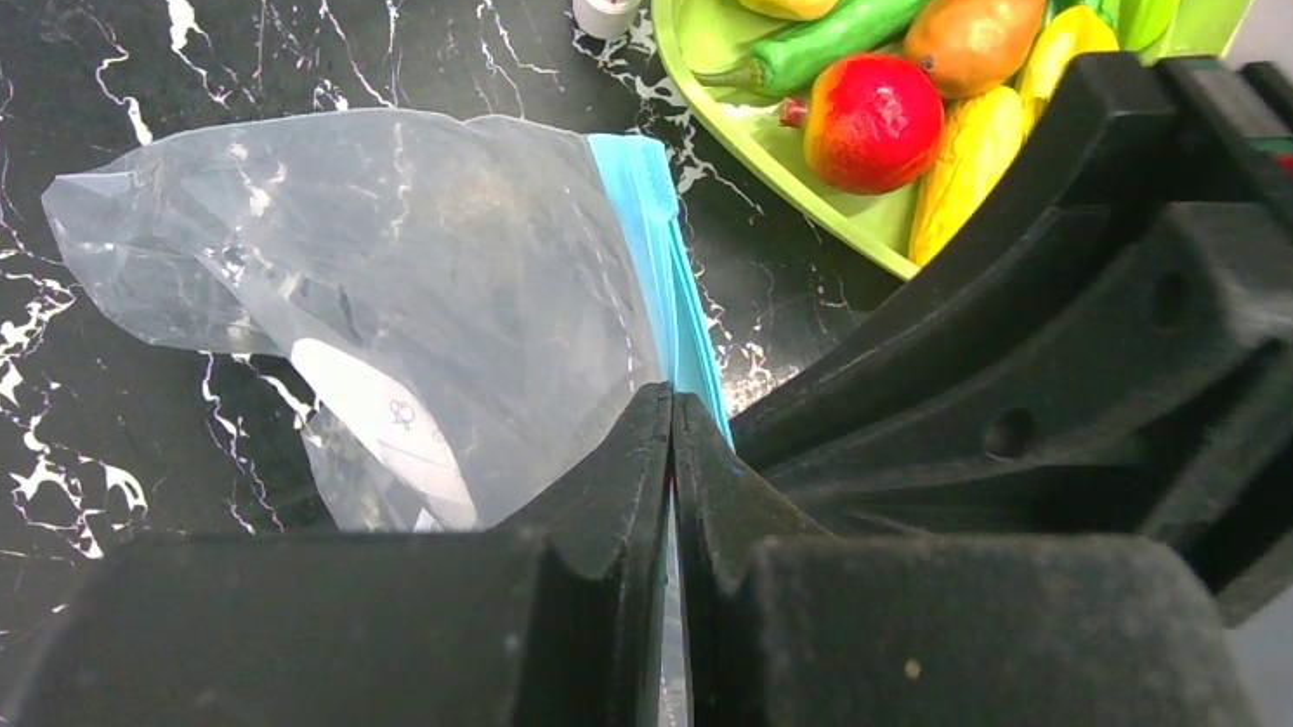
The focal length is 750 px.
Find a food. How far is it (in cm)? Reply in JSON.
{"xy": [875, 120], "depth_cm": 37.4}
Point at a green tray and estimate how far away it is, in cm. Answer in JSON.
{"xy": [708, 42], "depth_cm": 41.7}
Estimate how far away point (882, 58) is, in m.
0.386
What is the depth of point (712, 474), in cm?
9.8
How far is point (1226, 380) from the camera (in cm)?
9.7
